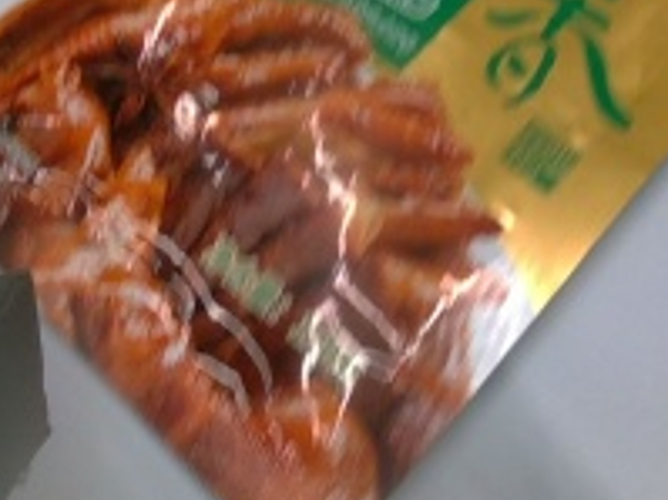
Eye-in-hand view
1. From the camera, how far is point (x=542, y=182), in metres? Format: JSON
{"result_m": 0.163}
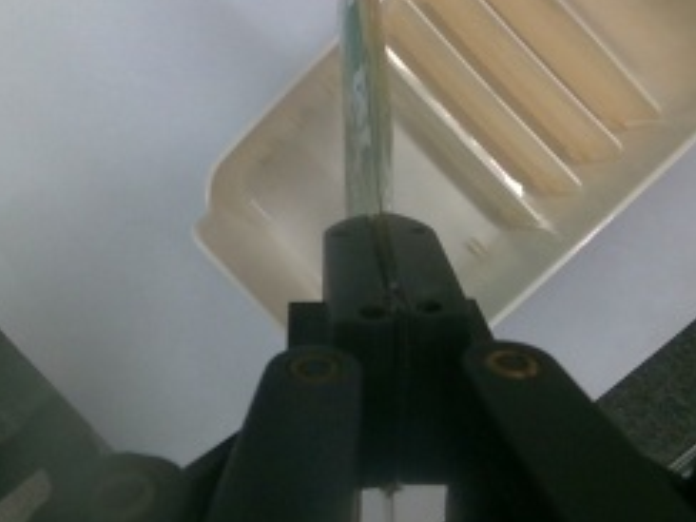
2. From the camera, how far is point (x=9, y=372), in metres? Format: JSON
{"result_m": 0.504}
